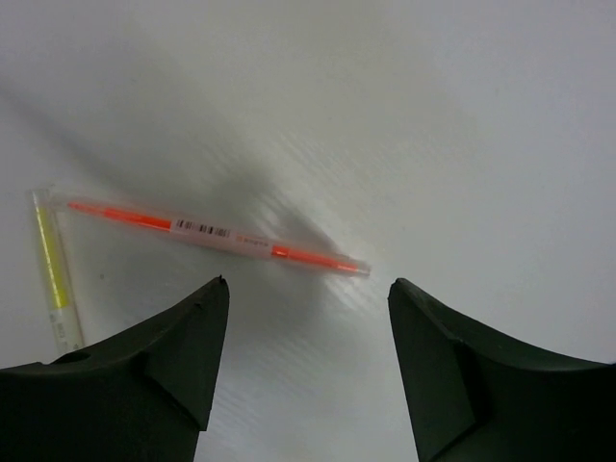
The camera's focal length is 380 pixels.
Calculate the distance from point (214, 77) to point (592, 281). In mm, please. roughly 250mm
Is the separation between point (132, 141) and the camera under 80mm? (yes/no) no
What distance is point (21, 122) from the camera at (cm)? roughly 16.4cm
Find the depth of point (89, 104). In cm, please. roughly 16.9cm
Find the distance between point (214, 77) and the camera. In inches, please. roughly 7.0in
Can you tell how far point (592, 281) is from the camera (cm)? roughly 23.4cm
